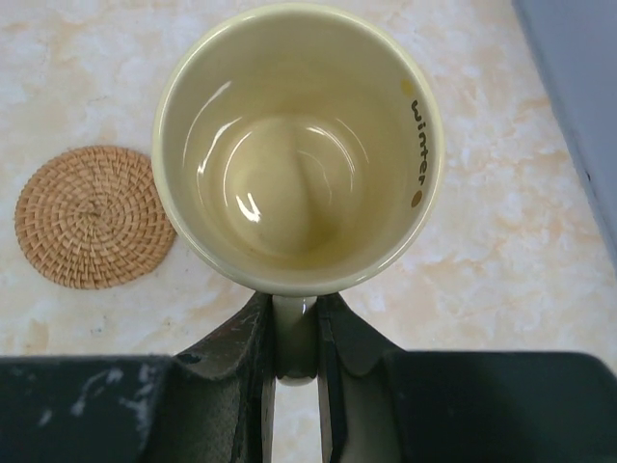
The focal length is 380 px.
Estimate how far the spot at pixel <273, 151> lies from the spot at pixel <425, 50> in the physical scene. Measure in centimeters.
Roughly 25.0cm.
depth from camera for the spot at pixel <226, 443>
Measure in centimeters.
Roughly 5.6cm.
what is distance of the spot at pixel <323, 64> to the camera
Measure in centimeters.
Roughly 11.8cm.
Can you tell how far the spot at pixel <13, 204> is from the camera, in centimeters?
Roughly 24.2cm.
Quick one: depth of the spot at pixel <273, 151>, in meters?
Roughly 0.136m.
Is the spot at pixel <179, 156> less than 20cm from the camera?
Yes.
